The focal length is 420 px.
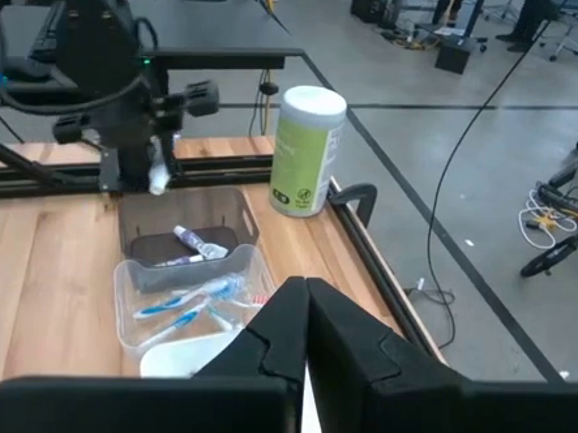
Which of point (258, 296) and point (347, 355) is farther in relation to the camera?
point (258, 296)

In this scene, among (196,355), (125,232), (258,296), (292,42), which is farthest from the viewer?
(292,42)

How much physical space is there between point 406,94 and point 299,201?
2539 millimetres

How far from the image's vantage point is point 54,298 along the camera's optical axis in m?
0.52

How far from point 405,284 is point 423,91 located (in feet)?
6.12

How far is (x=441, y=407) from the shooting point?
0.04 meters

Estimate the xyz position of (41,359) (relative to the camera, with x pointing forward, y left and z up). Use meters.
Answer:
(0.459, 0.279, -0.161)

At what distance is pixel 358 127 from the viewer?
2.55 metres

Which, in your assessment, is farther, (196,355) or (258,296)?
(258,296)

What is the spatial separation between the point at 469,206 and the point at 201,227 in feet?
5.66

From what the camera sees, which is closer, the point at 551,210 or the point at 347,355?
the point at 347,355

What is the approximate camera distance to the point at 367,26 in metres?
3.96

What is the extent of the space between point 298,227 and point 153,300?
0.865 ft

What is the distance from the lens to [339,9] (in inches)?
167.24

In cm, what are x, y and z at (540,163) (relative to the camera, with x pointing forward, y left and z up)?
(247.3, -145.5, 30.6)

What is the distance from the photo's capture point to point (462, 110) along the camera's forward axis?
290.0cm

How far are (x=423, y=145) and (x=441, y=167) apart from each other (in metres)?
0.22

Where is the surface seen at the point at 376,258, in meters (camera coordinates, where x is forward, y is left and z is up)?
(0.647, -0.133, -0.064)

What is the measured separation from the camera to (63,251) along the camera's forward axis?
0.57 m

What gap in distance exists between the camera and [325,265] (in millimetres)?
638

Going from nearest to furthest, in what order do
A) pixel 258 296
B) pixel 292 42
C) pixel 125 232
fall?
1. pixel 258 296
2. pixel 125 232
3. pixel 292 42

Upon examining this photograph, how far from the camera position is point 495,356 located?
1.46 metres

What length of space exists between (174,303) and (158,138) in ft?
0.66
